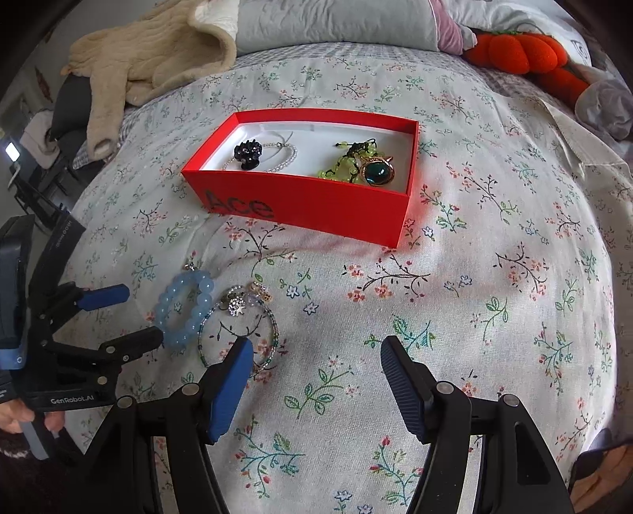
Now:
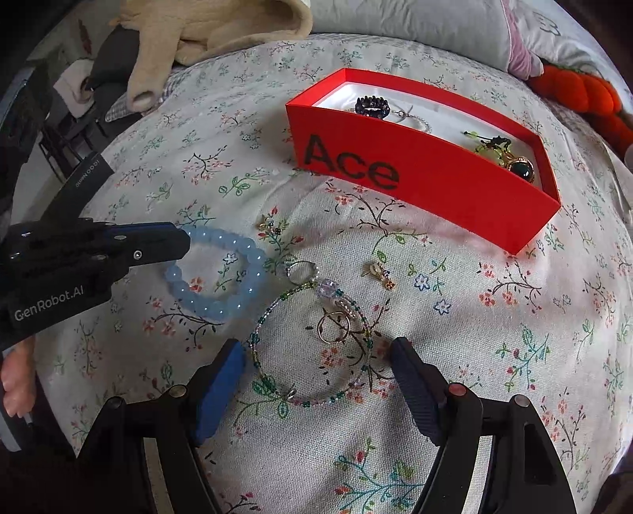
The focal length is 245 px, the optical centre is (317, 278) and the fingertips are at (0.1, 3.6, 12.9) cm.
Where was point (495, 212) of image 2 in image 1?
[352, 218]
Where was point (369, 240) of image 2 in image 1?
[247, 267]
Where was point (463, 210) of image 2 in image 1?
[328, 222]
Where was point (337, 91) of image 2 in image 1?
[230, 136]
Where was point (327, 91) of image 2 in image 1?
[219, 142]
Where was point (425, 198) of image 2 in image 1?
[297, 219]
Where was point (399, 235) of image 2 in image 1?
[269, 258]
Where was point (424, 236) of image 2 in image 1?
[290, 253]
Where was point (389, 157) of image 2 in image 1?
[258, 196]
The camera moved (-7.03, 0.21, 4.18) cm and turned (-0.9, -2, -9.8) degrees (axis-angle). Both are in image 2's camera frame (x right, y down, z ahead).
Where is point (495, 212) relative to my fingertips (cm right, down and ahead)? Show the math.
Match in image 1: (352, 218)
Lens distortion: too large to triangulate
Estimated depth: about 11.4 cm
Right of the camera: about 10.6 cm
Down from the camera: about -4.0 cm
Offset = (right, down, depth) - fingertips = (10.6, -4.0, 11.4) - (0.1, 3.6, 12.9) = (10.5, -7.6, -1.5) cm
Would the fingertips close on that exact spot? no
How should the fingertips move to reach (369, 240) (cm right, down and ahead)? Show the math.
Match in image 1: (247, 267)
Lens distortion: small
With the camera's turn undone = (247, 267) rotated by (0.9, 2, 9.8) degrees = (259, 252)
Disparity in x = 259 - 369 = -110 px
Pixels from centre = 259 - 317 = -58 px
Depth = (focal length * move right - pixels from centre * move ahead) / disparity = (245 * (-7.03) - (-58) * 4.18) / (-110) = (-1722.35 - (-242.44)) / (-110) = -1479.91 / (-110) = 13.5 cm
Right of the camera = (x - centre x) * depth / focal length = (369 - 317) * 13.5 / 245 = 2.9 cm
Down from the camera = (y - centre y) * depth / focal length = (240 - 278) * 13.5 / 245 = -2.1 cm
Offset = (right, down, depth) - fingertips = (2.9, -2.1, 13.5) - (0.1, 3.6, 12.9) = (2.8, -5.7, 0.6) cm
Would the fingertips close on that exact spot? no
